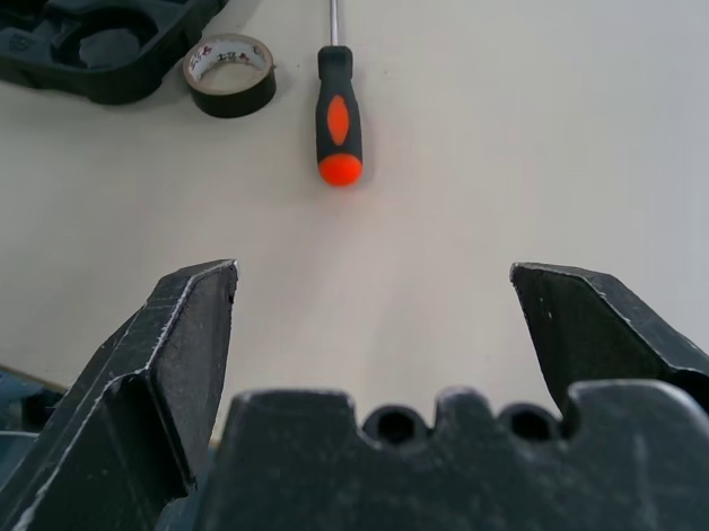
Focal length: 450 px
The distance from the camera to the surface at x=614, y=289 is 74 millimetres.
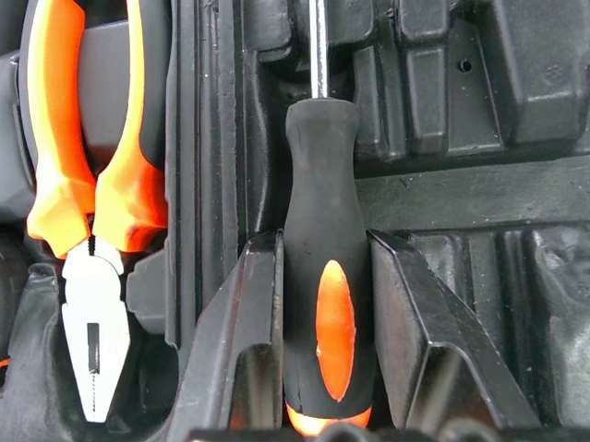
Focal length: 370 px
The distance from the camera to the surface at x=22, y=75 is 114 millimetres.
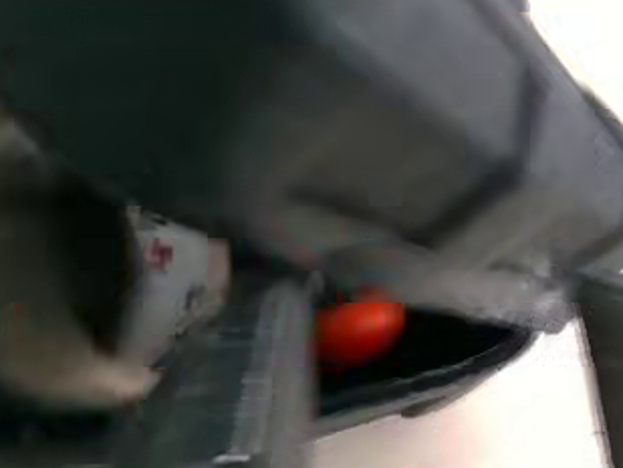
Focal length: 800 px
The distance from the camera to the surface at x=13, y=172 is 140 millimetres.
